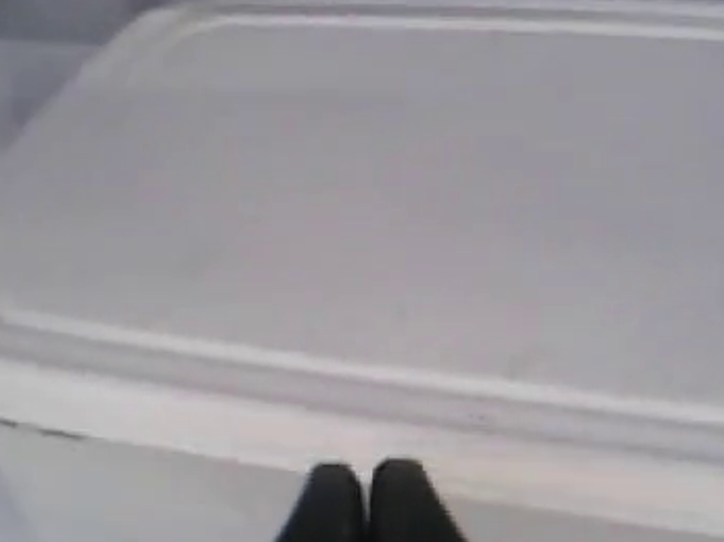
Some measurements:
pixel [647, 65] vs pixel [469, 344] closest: pixel [469, 344]
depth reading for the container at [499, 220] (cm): 19.7
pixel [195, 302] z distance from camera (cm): 18.8
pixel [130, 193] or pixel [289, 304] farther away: pixel [130, 193]
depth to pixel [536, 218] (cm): 19.6
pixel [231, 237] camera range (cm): 20.2
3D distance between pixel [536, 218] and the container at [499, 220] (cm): 0.7
